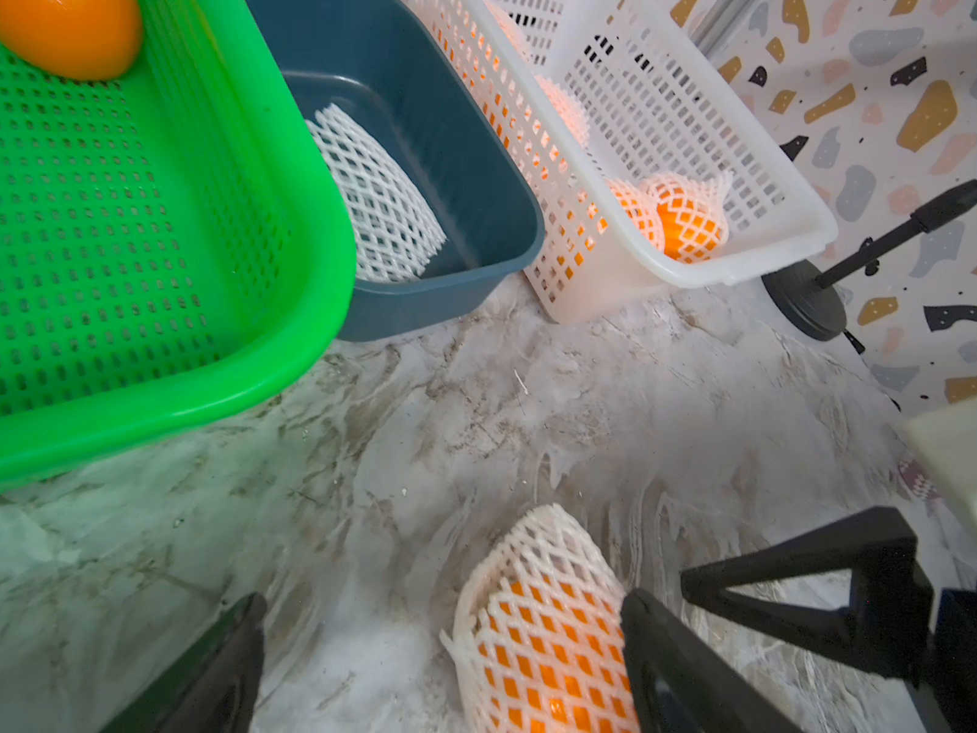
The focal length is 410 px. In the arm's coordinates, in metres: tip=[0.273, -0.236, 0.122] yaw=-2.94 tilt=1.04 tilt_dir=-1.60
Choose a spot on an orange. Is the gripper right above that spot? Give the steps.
Orange: pixel (79, 39)
Spot straight below the gripper: (351, 624)
Offset right in the image ≈ -0.180 m
Offset up in the image ≈ 0.250 m
Image right, in the arm's axes = (cos(yaw), sin(yaw)) = (cos(-2.94), sin(-2.94)) = (-0.980, -0.200)
Image up, in the arm's axes = (-sin(yaw), cos(yaw)) = (0.200, -0.980)
Move = offset right · image right + offset up · image up = -0.180 · (-0.980, -0.200) + 0.250 · (0.200, -0.980) = (0.226, -0.209) m
Target = tip + move = (0.273, -0.236) + (0.226, -0.209) = (0.499, -0.445) m
Distance to move = √(0.226² + (-0.209)²) = 0.308 m
Lined up (within 0.02 m)? 0.308 ≥ 0.02, so no
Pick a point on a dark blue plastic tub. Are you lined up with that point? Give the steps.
Dark blue plastic tub: pixel (356, 54)
Spot straight below the gripper: (351, 624)
Offset right in the image ≈ -0.043 m
Offset up in the image ≈ 0.352 m
Image right, in the arm's axes = (cos(yaw), sin(yaw)) = (cos(-2.94), sin(-2.94)) = (-0.980, -0.200)
Image up, in the arm's axes = (-sin(yaw), cos(yaw)) = (0.200, -0.980)
Move = offset right · image right + offset up · image up = -0.043 · (-0.980, -0.200) + 0.352 · (0.200, -0.980) = (0.113, -0.336) m
Target = tip + move = (0.273, -0.236) + (0.113, -0.336) = (0.386, -0.572) m
Distance to move = √(0.113² + (-0.336)²) = 0.354 m
Lined up (within 0.02 m)? 0.354 ≥ 0.02, so no
